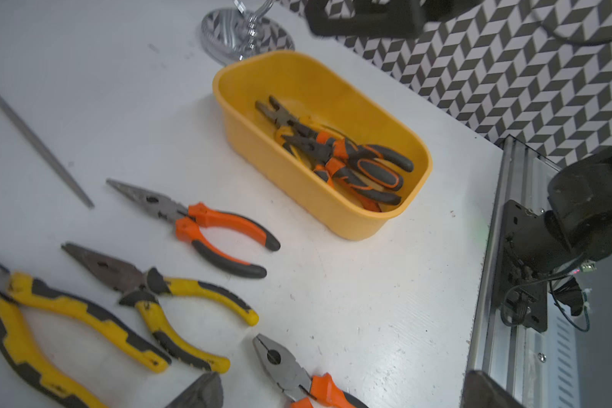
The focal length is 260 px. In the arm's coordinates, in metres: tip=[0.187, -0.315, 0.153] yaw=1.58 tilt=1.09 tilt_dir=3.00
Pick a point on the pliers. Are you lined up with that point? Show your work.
Pliers: at (298, 379)
Spot straight below the gripper: (285, 400)
Gap right in the picture ≈ 0.008 m
Gap up in the picture ≈ 0.013 m
Picture right, in the arm's axes = (cos(yaw), sin(yaw)) = (cos(1.58), sin(1.58)) = (-0.009, 1.000)
Picture up, in the arm's axes = (-sin(yaw), cos(yaw)) = (-1.000, -0.009)
Move = gap right · picture right + gap up · picture up = 0.008 · (-0.009, 1.000) + 0.013 · (-1.000, -0.009) = (-0.013, 0.008) m
Goal = tip + move = (0.187, -0.315) + (-0.013, 0.008) = (0.174, -0.307) m
Length of the move = √((-0.013)² + 0.008²) = 0.015 m
Lined up (within 0.02 m)? 0.015 < 0.02, so yes
